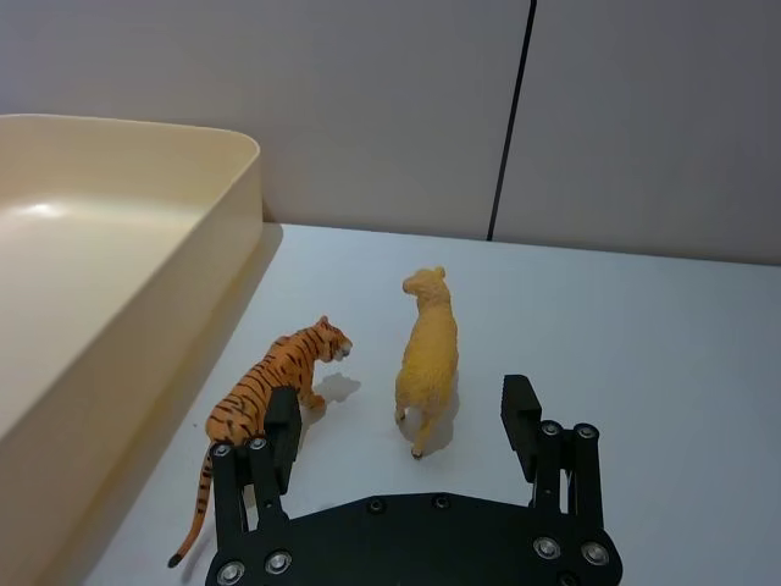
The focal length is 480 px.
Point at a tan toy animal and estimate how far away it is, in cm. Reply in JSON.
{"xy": [430, 363], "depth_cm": 22.7}
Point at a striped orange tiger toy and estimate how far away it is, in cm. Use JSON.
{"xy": [234, 421], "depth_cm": 20.0}
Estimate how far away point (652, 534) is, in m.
0.224
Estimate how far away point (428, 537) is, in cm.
10.6
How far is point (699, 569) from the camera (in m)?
0.213
